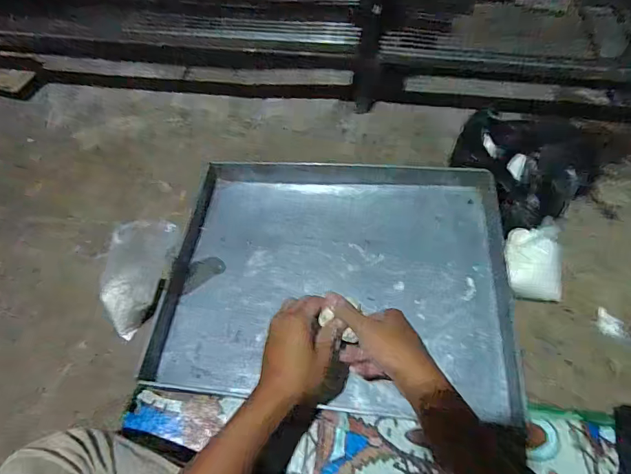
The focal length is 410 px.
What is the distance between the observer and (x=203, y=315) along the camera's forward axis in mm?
651

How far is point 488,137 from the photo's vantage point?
0.75m

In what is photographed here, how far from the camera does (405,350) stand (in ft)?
1.44

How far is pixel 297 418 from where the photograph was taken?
553mm

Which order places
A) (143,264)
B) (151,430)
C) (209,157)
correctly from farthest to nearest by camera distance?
1. (209,157)
2. (143,264)
3. (151,430)

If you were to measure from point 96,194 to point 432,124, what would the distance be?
2.297 ft

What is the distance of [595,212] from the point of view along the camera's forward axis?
2.346 feet

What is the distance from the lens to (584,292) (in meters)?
0.66

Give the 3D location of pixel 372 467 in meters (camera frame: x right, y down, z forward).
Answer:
(0.072, 0.292, 0.524)

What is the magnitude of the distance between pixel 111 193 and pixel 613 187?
37.26 inches

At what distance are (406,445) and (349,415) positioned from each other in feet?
0.26

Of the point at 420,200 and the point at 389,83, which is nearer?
the point at 420,200

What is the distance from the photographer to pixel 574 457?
1.708ft

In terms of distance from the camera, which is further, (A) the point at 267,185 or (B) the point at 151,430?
(A) the point at 267,185

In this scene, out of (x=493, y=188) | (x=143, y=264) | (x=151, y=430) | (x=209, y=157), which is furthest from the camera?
(x=209, y=157)

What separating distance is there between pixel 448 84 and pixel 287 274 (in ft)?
1.99

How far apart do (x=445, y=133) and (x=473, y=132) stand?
0.11 metres

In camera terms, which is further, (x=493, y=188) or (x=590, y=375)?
(x=493, y=188)

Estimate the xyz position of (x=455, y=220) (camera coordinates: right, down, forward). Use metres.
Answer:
(0.238, -0.028, 0.716)

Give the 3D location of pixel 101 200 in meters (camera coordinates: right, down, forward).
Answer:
(-0.425, -0.072, 0.799)

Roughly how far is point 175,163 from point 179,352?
0.44m

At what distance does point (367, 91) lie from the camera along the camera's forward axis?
0.94 meters

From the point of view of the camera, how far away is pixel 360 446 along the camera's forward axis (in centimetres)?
54.1
